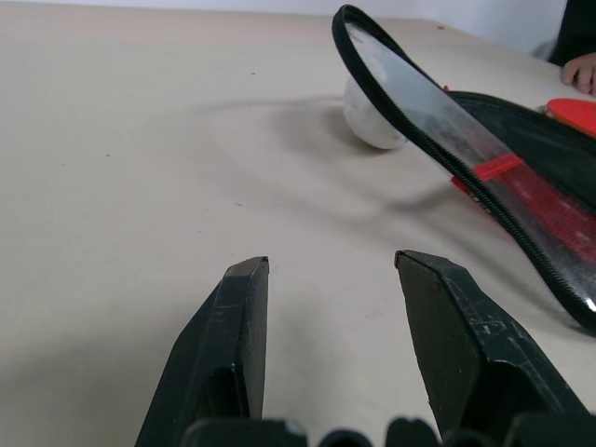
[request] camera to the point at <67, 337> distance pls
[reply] Approx. 4.9 in
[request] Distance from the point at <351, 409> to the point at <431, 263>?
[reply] Approx. 2.5 in
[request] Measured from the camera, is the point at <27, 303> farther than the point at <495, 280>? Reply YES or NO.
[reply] NO
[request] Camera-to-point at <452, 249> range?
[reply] Approx. 7.8 in
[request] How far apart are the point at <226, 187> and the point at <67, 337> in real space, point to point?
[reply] Approx. 4.1 in
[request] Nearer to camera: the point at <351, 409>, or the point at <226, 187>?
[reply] The point at <351, 409>
